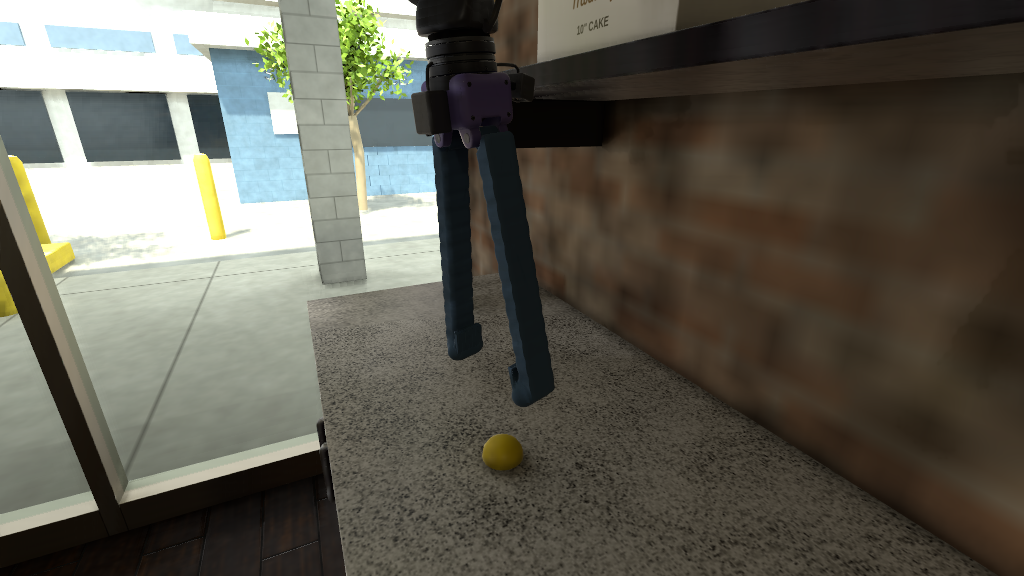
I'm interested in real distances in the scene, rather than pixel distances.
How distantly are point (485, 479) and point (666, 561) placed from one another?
9.26 inches

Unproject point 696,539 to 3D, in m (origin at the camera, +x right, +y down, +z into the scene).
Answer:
(0.211, 0.287, 0.512)

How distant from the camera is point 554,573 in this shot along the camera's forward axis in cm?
47.3

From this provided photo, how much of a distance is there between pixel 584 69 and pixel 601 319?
2.152 ft

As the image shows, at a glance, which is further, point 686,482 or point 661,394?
point 661,394

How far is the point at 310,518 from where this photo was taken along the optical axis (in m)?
1.625

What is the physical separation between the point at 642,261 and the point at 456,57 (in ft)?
2.025

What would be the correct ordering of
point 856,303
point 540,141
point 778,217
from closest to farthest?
1. point 856,303
2. point 778,217
3. point 540,141

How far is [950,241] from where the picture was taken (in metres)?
0.469

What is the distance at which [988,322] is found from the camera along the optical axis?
45.1cm

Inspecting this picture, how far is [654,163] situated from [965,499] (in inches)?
24.34

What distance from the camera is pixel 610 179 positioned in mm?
951

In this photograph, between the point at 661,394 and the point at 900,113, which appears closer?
the point at 900,113

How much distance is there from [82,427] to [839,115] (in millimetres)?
2063

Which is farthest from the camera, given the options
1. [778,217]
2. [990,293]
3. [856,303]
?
[778,217]

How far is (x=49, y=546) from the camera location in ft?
4.855

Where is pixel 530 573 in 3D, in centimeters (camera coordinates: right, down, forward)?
(2.0, 30.1, 47.3)

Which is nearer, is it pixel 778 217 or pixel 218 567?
pixel 778 217

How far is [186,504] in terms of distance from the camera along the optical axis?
1632mm

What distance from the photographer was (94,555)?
1483mm

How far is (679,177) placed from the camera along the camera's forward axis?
782 mm

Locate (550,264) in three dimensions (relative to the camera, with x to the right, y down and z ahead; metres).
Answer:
(0.106, -0.065, 1.236)

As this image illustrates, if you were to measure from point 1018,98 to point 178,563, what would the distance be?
2.153 m
